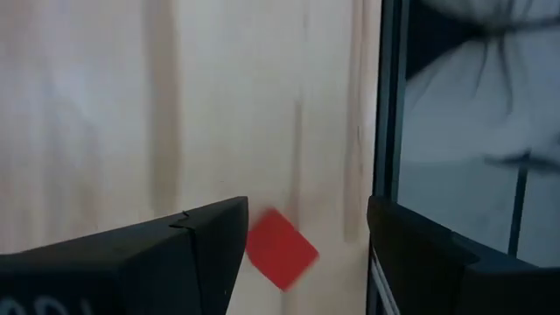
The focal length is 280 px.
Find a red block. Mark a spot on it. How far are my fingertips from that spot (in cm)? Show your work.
Where the fingertips would meet: pixel (309, 209), depth ≈ 11.0 cm
Red block: pixel (283, 254), depth ≈ 14.7 cm
Ahead = object depth - fingertip depth = 14.7 - 11.0 = 3.7 cm
Right of the fingertips ≈ -1.0 cm
Down from the fingertips ≈ 3.0 cm
Distance = sqrt(ahead^2 + right^2 + down^2) = sqrt(3.7^2 + (-1.0)^2 + 3.0^2) = 4.9 cm
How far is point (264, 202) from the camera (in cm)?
16.8
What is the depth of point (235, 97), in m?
0.153
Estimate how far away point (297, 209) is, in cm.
17.5
